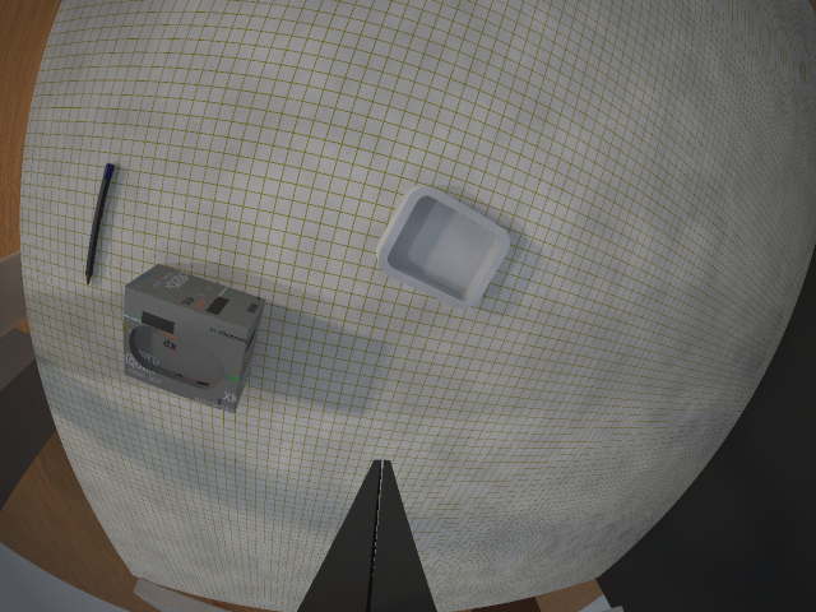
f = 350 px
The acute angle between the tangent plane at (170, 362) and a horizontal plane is 1°.
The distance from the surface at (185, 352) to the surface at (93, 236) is 12 cm.
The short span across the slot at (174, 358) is 3 cm.
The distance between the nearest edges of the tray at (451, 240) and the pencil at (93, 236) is 20 cm.
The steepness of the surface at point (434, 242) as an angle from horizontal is 0°.
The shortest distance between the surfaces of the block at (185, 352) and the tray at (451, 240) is 8 cm.
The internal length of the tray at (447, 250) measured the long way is 7 cm.
